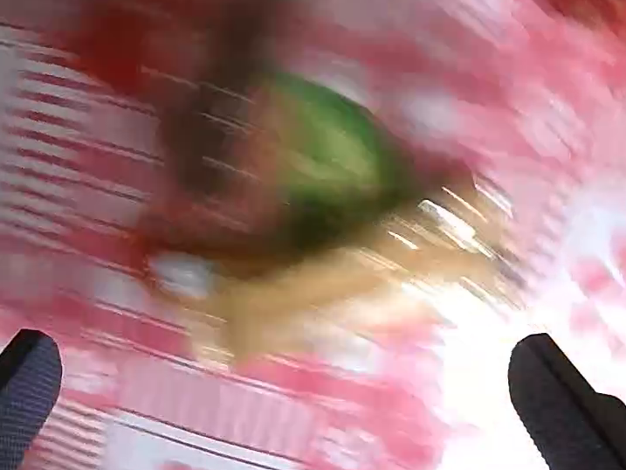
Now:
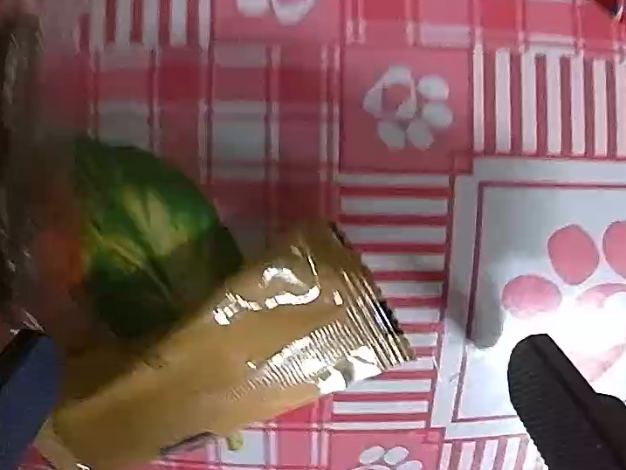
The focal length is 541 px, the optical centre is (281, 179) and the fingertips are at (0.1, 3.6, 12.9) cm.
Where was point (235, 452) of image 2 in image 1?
[344, 357]
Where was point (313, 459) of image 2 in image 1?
[408, 375]
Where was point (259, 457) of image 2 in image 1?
[365, 366]
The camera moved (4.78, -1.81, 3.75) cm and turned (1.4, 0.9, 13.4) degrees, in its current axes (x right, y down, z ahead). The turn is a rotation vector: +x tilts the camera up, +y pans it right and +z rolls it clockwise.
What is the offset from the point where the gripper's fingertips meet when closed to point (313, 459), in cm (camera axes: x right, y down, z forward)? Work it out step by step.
In image 1: (408, 375)
Lens distortion: too large to triangulate
Estimated depth ≈ 14.0 cm
Right of the camera ≈ 0.9 cm
Down from the camera ≈ 8.0 cm
Offset = (right, down, depth) − fingertips = (0.9, 8.0, 14.0) − (0.1, 3.6, 12.9) = (0.8, 4.4, 1.1) cm
Would the fingertips close on that exact spot? no
